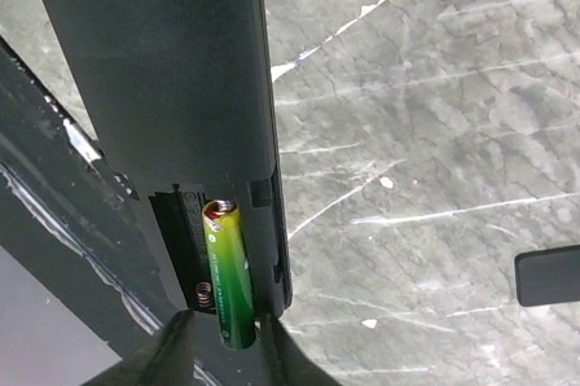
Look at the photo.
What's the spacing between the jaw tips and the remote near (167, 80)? Close to 7.8 cm.
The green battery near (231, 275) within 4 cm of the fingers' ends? yep
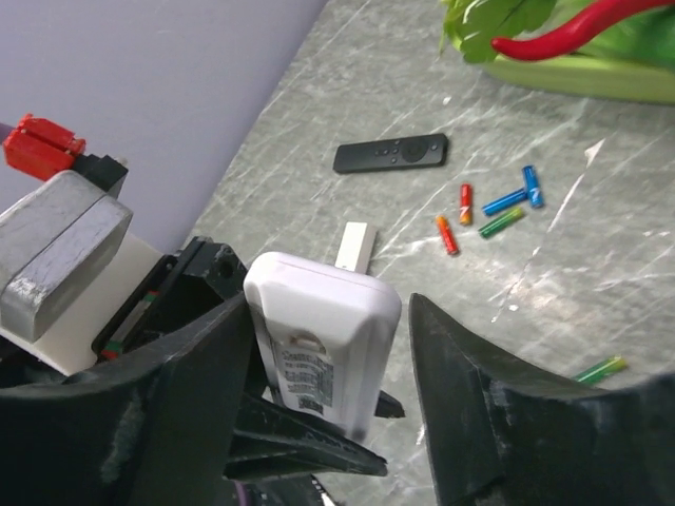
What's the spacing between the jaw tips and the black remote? Close to 37.6 cm.
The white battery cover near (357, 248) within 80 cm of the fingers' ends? yep
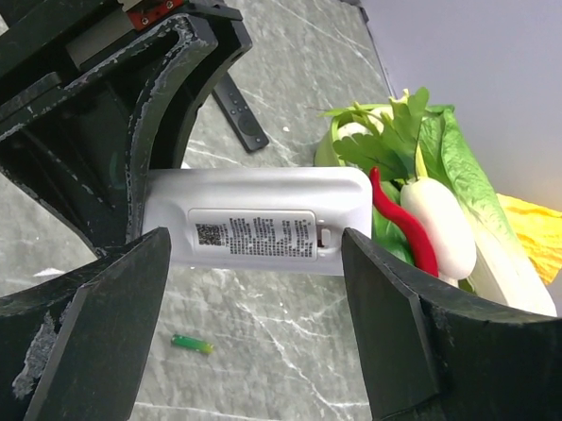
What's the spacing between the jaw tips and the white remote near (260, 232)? Close to 1.0 cm.
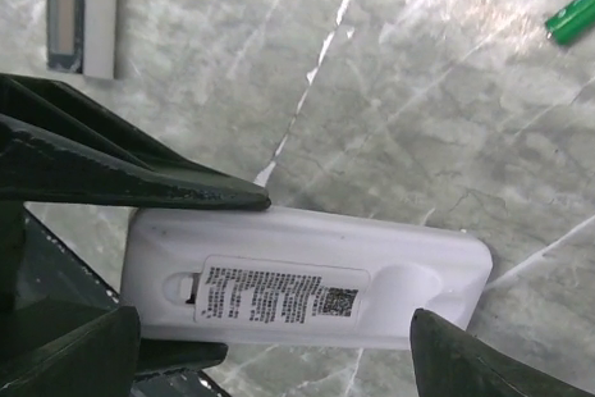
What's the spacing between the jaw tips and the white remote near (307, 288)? Close to 1.8 cm.
